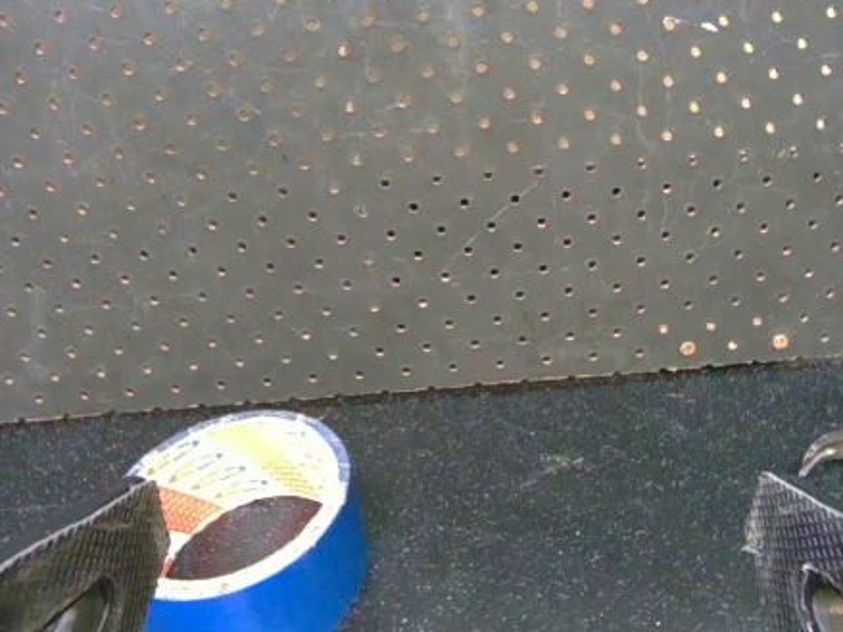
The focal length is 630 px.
The axial distance from the jaws to the blue tape roll is 6.4 cm.
The up/down offset of the blue tape roll from the tool axis, in the gripper's frame, is 11.6 cm down.
The approach depth from the fingertips to the pegboard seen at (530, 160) is about 23.2 cm.
Horizontally, the pegboard is offset from the gripper to the right.
